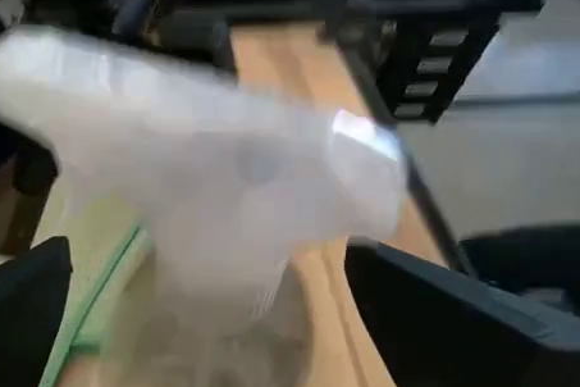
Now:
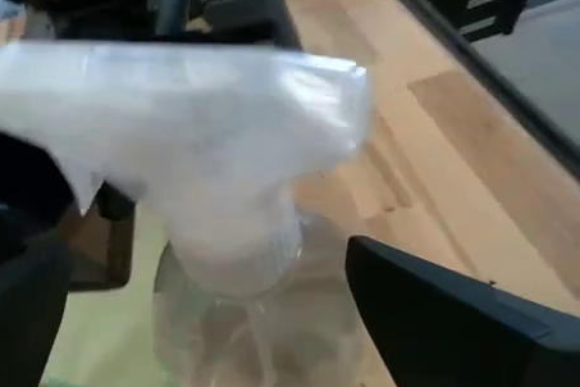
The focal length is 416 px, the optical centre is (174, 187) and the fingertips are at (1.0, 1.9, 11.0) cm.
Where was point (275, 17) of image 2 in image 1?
[223, 47]
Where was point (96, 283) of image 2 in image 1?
out of view
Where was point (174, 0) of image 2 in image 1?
[138, 6]
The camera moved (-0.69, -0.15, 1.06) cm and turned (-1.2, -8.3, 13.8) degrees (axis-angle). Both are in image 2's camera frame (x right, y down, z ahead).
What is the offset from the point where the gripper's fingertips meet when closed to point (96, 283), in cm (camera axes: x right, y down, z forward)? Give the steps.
Match in image 1: out of view, so can't triangulate
Depth by eye ≈ 20.7 cm
Right of the camera = (x - centre x) * depth / focal length = (96 - 174) * 20.7 / 416 = -3.9 cm
Down from the camera = (y - centre y) * depth / focal length = (283 - 187) * 20.7 / 416 = 4.8 cm
Offset = (right, down, depth) - fingertips = (-3.9, 4.8, 20.7) - (1.0, 1.9, 11.0) = (-4.9, 2.9, 9.7) cm
If I closed now, would that point be between the fingertips? no
